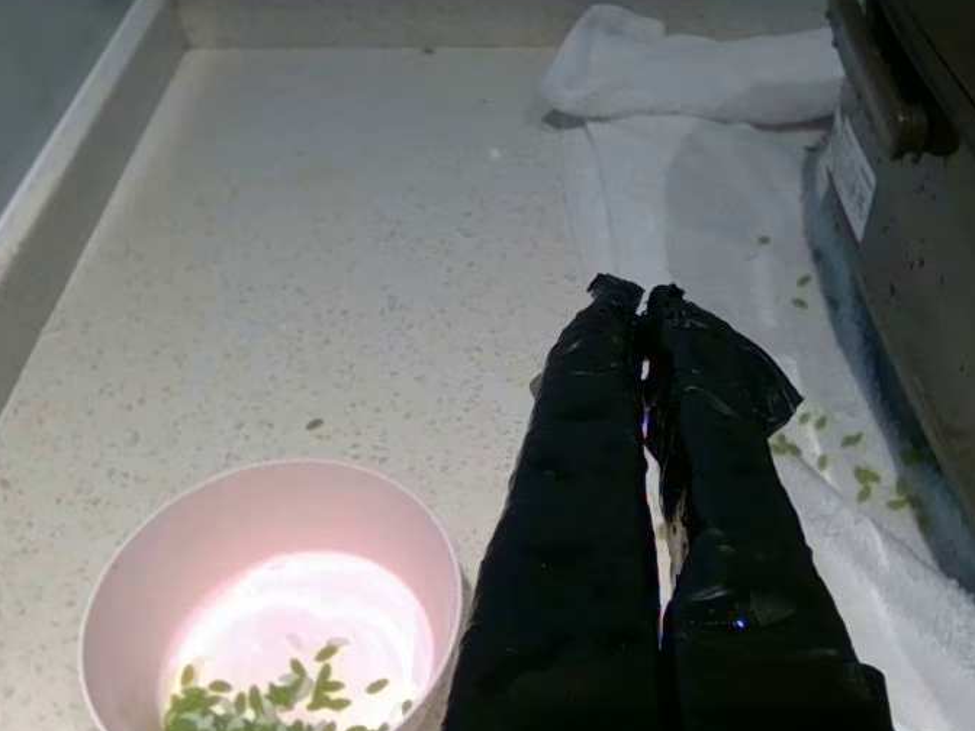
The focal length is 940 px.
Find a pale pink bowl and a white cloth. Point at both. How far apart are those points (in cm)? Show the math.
Pale pink bowl: pixel (292, 557), depth ≈ 35.2 cm
White cloth: pixel (692, 187), depth ≈ 51.6 cm
Offset in the image plane ≈ 24.8 cm
Depth offset = 51.6 - 35.2 = 16.4 cm
Total distance = sqrt(offset in the image plane^2 + depth offset^2) = sqrt(24.8^2 + 16.4^2) = 29.7 cm
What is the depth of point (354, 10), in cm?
62.6
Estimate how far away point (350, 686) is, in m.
0.325
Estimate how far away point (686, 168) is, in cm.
52.8
